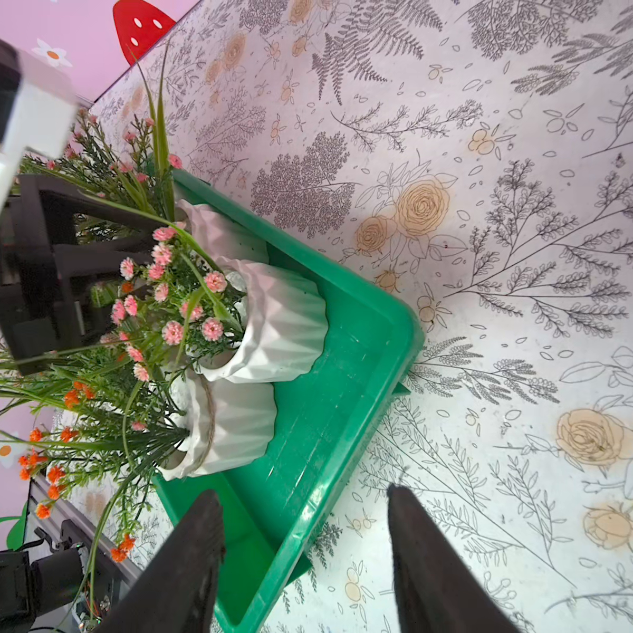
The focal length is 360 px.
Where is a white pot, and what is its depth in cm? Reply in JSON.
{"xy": [229, 418], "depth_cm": 27.5}
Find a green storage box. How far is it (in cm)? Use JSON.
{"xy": [278, 495], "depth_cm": 30.8}
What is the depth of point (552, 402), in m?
0.195
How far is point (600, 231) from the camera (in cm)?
19.0
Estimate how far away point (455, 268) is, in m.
0.235
